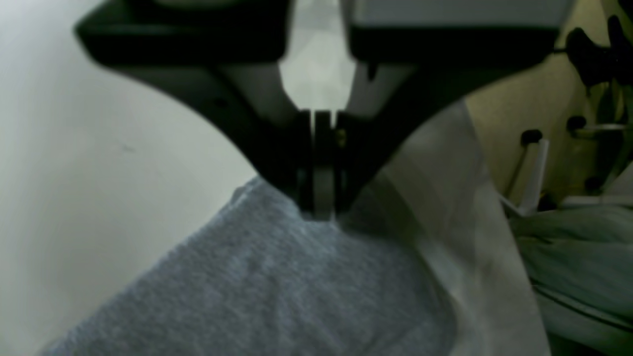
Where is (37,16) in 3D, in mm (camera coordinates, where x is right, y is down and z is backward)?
(-133, -77, -121)

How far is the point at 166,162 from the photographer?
0.155 metres

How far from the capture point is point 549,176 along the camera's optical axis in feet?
4.411

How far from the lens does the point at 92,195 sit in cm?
14.8

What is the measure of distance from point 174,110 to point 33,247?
0.108m

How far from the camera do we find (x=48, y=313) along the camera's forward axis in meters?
0.155

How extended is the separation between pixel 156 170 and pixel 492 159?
1.363 metres

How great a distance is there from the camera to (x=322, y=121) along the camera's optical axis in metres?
0.095

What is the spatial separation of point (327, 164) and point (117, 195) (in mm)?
131

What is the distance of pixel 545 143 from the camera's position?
1147 millimetres

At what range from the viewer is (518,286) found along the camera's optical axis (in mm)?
292

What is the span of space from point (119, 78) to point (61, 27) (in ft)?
0.107

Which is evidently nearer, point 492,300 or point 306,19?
point 306,19

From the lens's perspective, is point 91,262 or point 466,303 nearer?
point 91,262

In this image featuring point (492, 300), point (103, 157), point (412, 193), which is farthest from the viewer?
point (492, 300)

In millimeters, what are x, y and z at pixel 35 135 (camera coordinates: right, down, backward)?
(-143, -22, -133)

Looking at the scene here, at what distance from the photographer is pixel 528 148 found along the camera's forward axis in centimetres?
123.8

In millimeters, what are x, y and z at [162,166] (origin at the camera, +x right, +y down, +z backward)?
(-90, -7, -155)

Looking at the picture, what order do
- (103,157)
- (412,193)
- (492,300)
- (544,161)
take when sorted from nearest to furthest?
(103,157) → (412,193) → (492,300) → (544,161)

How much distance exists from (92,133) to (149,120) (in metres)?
0.027

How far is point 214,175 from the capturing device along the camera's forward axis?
0.165 m

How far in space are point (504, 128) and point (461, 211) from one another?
1196 mm

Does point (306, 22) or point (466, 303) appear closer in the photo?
point (306, 22)
